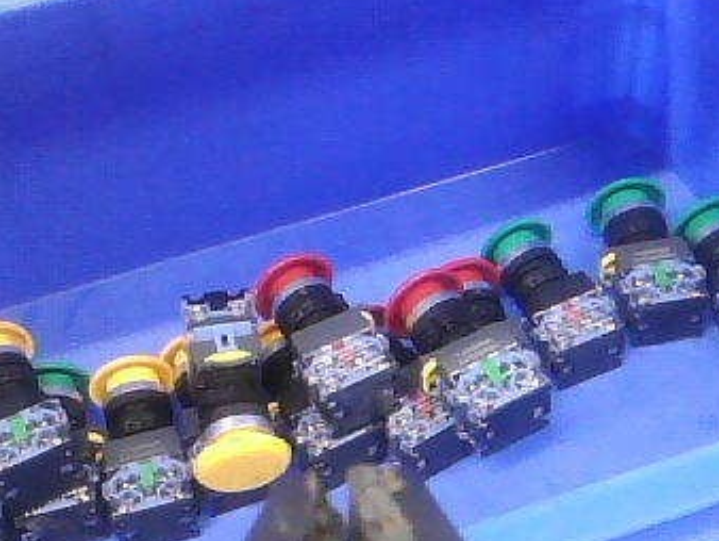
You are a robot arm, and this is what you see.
From which side should air be blown at the yellow button located at (245, 456) to move it toward the photo's middle, left or right?
Answer:
left
Should someone behind the camera, looking the same way, grab the yellow button located at (245, 456) with their left or right hand to avoid reaching across their body?
Answer:
left
